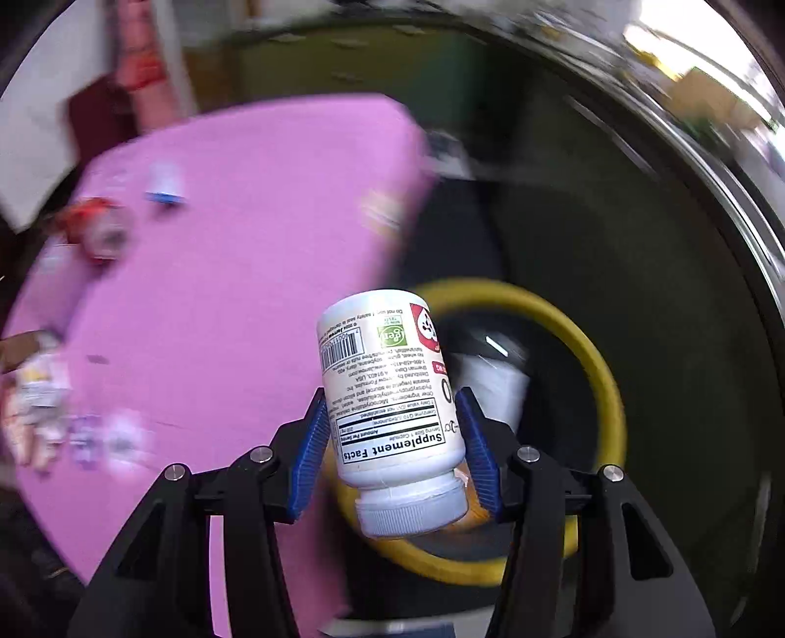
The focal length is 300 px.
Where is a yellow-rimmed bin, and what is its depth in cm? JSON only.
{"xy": [604, 373], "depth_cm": 20.4}
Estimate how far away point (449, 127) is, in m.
1.579
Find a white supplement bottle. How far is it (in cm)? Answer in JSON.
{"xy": [388, 393], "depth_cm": 8.8}
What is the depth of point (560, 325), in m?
0.227
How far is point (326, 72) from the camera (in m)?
1.211
